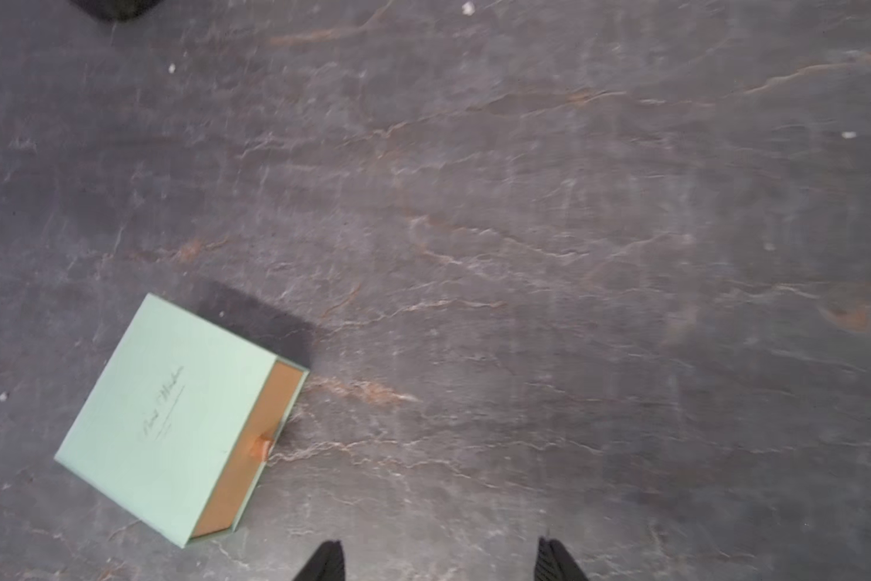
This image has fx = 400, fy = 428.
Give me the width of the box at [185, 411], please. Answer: about 9.6 centimeters
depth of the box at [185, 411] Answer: about 19.3 centimeters
